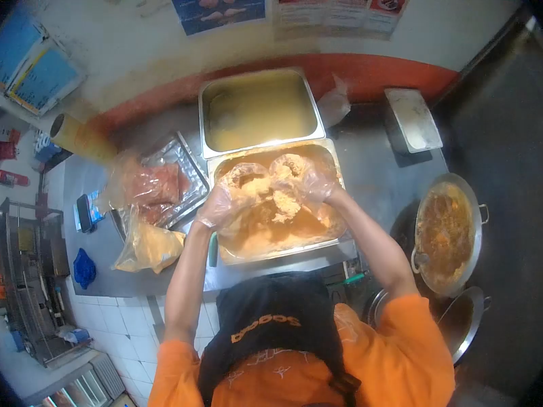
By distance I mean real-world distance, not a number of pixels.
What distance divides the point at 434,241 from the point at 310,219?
0.503 m

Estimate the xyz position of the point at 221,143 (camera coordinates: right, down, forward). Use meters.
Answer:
(-0.157, -0.190, 0.628)

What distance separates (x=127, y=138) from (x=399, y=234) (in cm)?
118.4

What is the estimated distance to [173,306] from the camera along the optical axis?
1.107ft

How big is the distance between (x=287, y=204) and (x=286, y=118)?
0.328 metres

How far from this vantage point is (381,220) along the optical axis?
823 millimetres

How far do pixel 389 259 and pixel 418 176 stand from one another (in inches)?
29.58

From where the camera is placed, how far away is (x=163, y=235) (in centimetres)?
52.2

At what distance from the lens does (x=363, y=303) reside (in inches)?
29.92

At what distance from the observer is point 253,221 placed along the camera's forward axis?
0.564 m

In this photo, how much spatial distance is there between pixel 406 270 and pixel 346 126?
74.2 centimetres

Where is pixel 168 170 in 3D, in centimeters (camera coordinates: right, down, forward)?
(-32.4, -10.3, 59.8)

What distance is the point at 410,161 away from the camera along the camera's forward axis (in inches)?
33.39

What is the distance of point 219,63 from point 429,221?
89.8 centimetres

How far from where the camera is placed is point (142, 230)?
1.628 ft

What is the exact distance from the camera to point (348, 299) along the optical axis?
0.755m

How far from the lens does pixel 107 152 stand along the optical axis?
23.08 inches

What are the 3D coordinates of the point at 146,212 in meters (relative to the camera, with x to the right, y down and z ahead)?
(-0.399, 0.030, 0.582)
